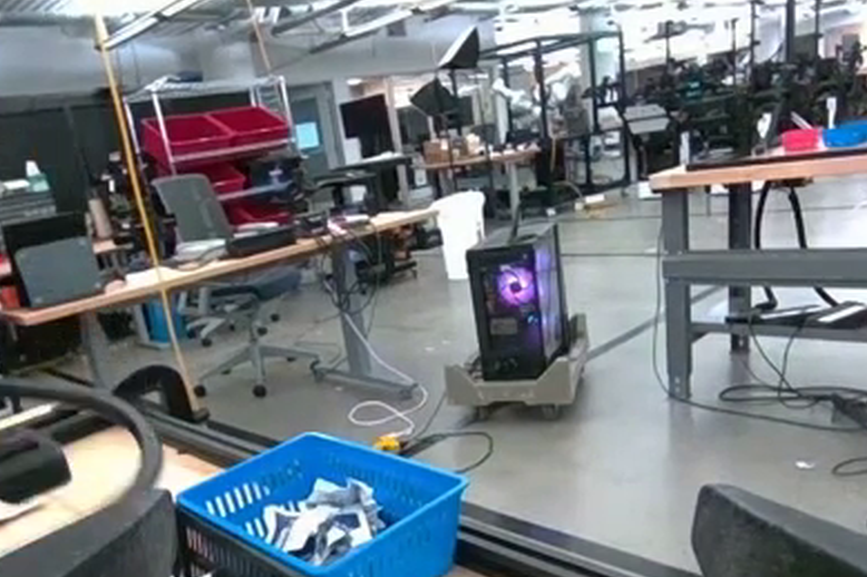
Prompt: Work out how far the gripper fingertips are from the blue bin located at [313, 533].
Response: 33.4 cm

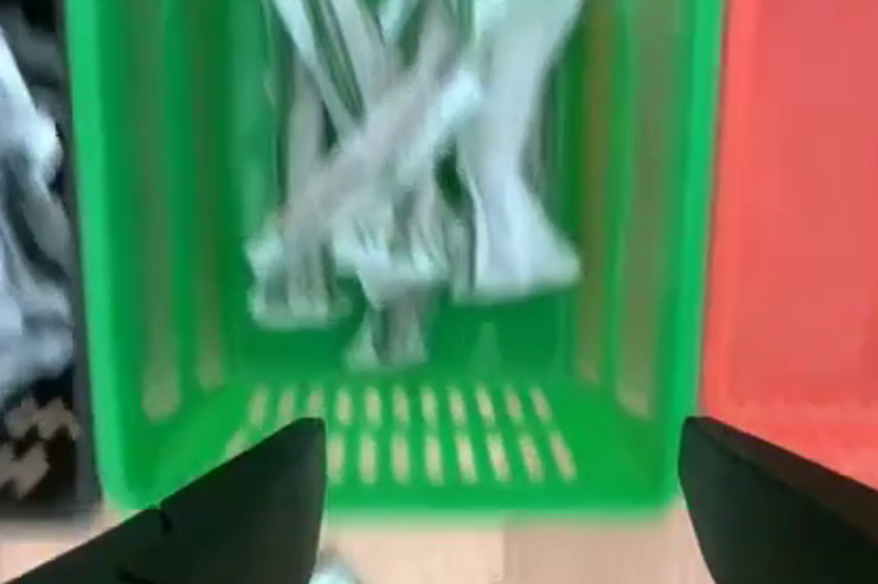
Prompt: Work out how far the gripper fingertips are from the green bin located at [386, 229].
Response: 5.9 cm

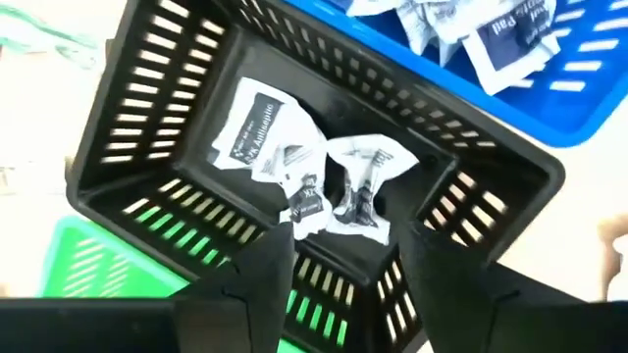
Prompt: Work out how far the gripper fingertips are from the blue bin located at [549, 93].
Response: 8.5 cm

